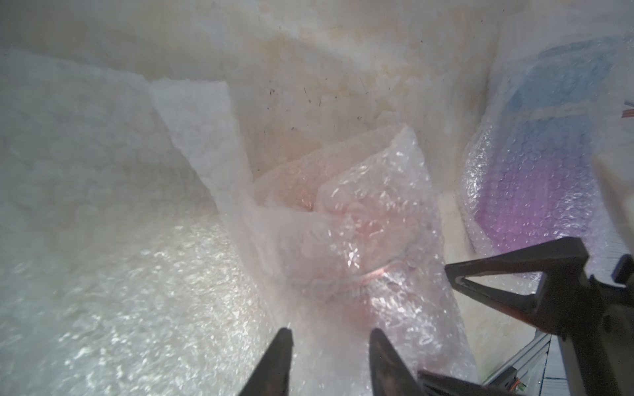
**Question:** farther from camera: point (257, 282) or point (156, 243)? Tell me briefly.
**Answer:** Farther: point (257, 282)

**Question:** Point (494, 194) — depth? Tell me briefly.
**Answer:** 25.1 centimetres.

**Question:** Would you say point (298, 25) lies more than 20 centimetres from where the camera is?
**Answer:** no

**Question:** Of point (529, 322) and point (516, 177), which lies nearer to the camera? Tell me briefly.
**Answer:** Going with point (529, 322).

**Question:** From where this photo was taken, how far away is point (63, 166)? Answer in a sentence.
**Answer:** It's about 10.5 centimetres away.

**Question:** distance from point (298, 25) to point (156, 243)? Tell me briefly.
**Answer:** 15.6 centimetres or so.

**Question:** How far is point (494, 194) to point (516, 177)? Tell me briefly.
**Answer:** Around 2.6 centimetres.

